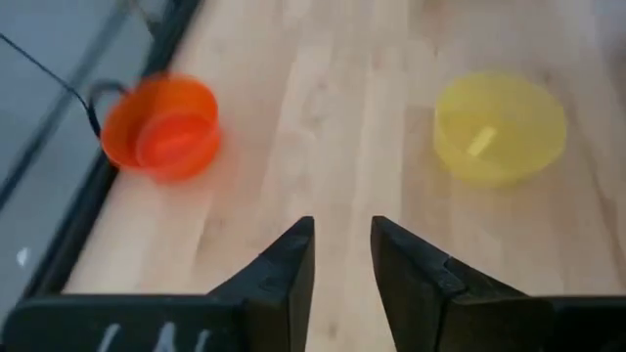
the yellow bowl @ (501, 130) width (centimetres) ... 12
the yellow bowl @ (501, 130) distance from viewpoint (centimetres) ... 33
